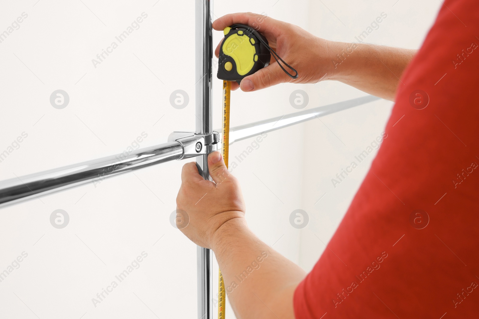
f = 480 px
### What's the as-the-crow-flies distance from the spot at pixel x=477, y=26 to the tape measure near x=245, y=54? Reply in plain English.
The distance of the spot at pixel x=477, y=26 from the tape measure near x=245, y=54 is about 31.6 cm.

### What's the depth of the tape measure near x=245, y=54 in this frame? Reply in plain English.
The camera sees the tape measure near x=245, y=54 at a depth of 62.3 cm.

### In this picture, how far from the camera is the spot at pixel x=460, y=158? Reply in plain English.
The spot at pixel x=460, y=158 sits 36.8 cm from the camera.

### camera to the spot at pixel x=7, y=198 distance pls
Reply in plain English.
The z-distance from the camera to the spot at pixel x=7, y=198 is 45.7 cm.

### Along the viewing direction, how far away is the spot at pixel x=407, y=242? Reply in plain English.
The spot at pixel x=407, y=242 lies at roughly 38.1 cm from the camera.

